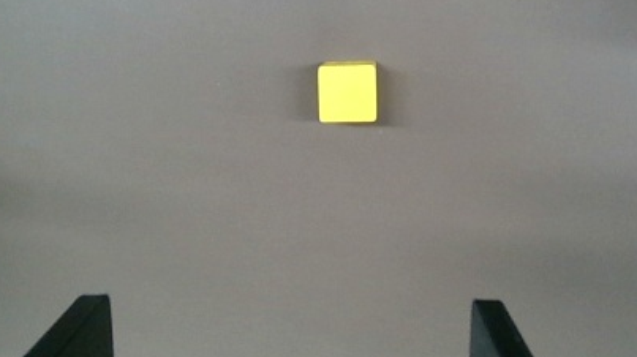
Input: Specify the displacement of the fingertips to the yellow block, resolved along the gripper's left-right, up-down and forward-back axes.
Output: right by 0.021 m, up by 0.025 m, forward by 0.372 m
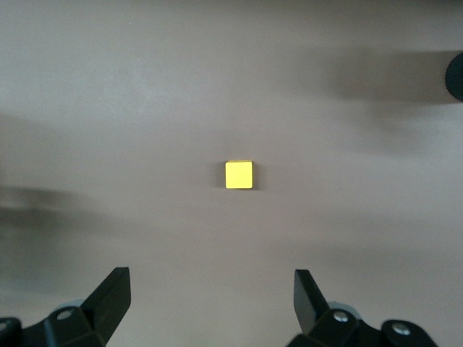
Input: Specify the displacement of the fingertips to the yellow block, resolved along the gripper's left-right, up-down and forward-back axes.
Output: right by 0.025 m, up by 0.025 m, forward by 0.372 m
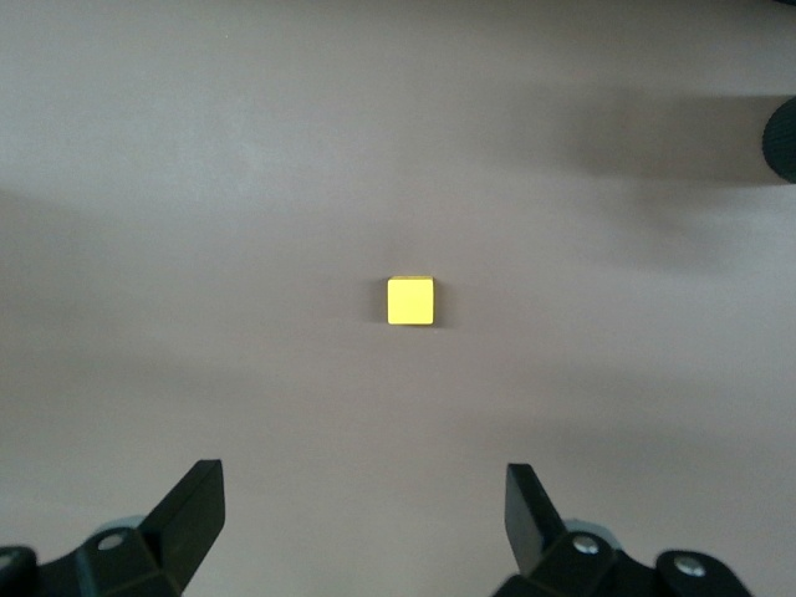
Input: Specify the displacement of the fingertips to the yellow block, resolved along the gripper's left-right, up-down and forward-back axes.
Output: right by 0.025 m, up by 0.025 m, forward by 0.373 m
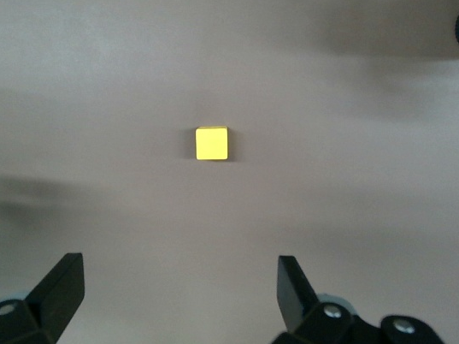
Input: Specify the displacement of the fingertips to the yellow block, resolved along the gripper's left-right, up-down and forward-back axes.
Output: right by 0.025 m, up by 0.025 m, forward by 0.372 m
